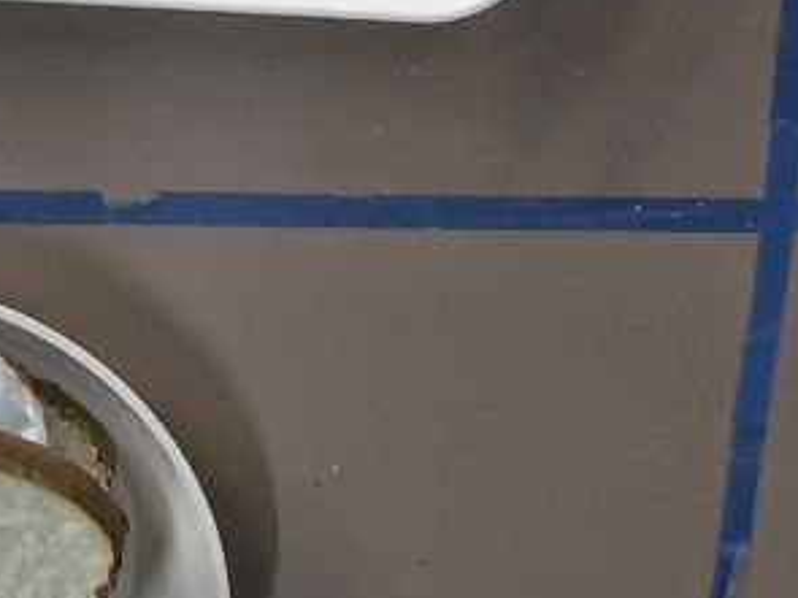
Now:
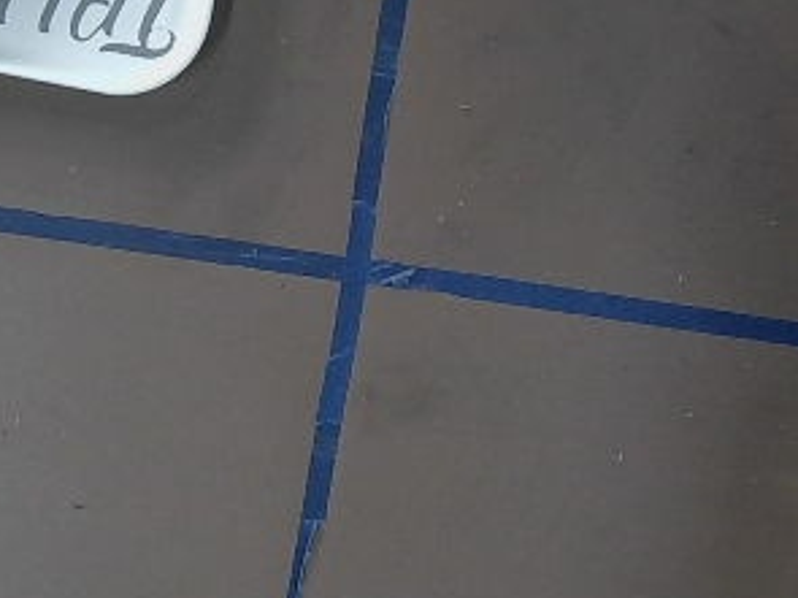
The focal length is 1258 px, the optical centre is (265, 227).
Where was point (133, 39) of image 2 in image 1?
out of view
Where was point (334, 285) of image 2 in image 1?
[749, 240]
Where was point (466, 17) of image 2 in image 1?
out of view
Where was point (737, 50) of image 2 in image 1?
out of view
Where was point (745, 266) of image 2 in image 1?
out of view
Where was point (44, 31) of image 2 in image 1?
out of view
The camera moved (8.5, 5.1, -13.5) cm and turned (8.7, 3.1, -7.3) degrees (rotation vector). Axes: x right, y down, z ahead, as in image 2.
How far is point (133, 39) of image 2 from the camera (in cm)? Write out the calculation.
Same point in image 1: out of view, so can't triangulate
Depth: about 47.9 cm
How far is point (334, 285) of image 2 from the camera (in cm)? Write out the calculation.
Same point in image 1: (749, 240)
Lens distortion: small
Corrected for the turn = (749, 240) rotated by (-8.7, -3.1, 7.3) degrees = (662, 488)
Parallax in x = 662 - 334 = 328 px
Pixels from centre = 662 - 265 = 397 px
Depth = (focal length * move right - pixels from centre * move ahead) / parallax = (1258 * 8.5 - 397 * (-13.5)) / 328 = (10693 - (-5359.5)) / 328 = 16052.5 / 328 = 48.9 cm
